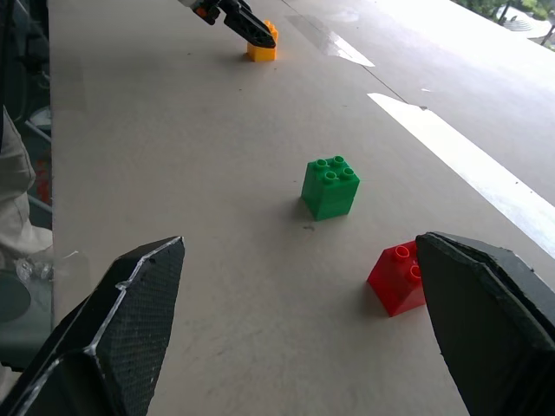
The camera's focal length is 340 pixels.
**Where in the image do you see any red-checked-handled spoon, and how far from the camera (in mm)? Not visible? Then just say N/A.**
N/A

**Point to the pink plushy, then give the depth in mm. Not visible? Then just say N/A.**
N/A

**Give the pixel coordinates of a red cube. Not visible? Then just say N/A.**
(x=396, y=277)

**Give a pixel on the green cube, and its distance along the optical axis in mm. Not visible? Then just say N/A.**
(x=329, y=186), 251 mm

